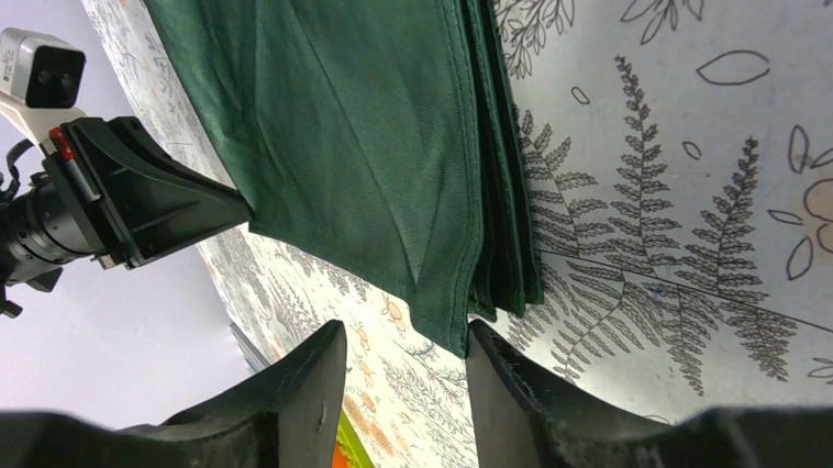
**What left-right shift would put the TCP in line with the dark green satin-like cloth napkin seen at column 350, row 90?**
19 mm left

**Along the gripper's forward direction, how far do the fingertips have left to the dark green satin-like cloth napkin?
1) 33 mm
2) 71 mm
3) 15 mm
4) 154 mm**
2

